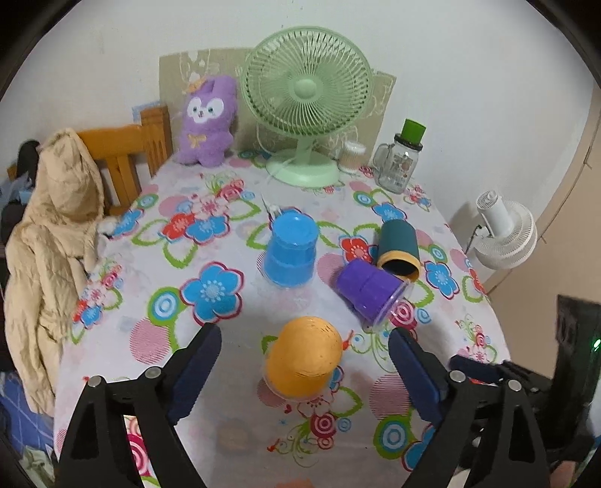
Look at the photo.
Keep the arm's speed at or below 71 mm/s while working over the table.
Tell me how far into the scene the green lid near <413, 132> sits, measured from the camera.

41.8 centimetres

Say how far the purple plush toy near <207, 120> is from the floral tablecloth near <179, 337>.

43.7 centimetres

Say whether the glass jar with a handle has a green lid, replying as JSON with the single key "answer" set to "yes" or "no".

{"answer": "yes"}

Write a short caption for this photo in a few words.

Colourful cups on a flowery table

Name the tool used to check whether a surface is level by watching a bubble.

A spirit level

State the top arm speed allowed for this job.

71 mm/s

Estimate the real-world distance between the green lid near <413, 132> and the blue cup near <291, 250>.

41.7 centimetres

What is the distance between the small container near <352, 155> and the orange cup near <304, 356>, measured point to point?

49.9 centimetres

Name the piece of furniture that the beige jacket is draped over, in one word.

chair

